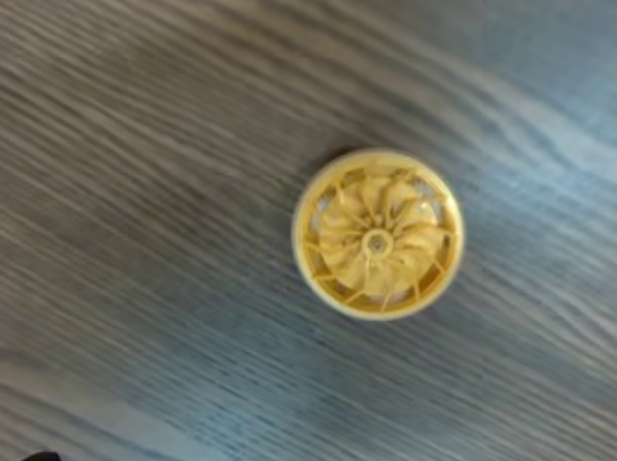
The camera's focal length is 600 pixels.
width across the rounded yellow toy: 0.05 meters
the rounded yellow toy depth value: 0.18 meters
